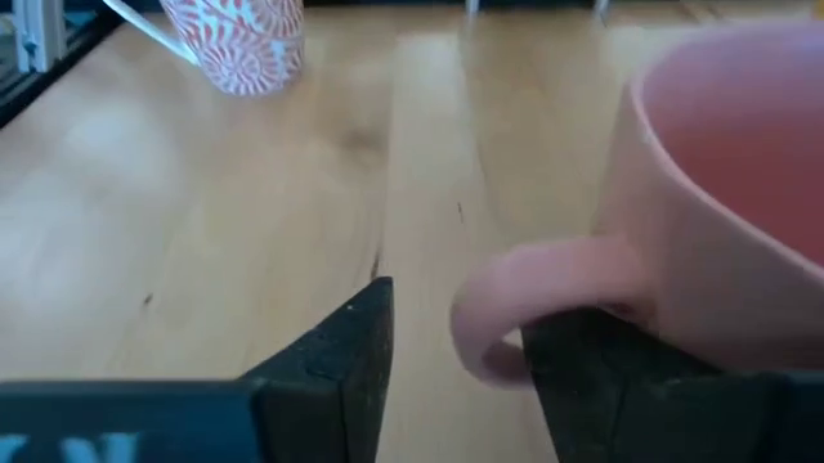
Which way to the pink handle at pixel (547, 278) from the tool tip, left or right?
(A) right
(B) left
A
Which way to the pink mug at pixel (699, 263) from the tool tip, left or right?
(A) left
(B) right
B
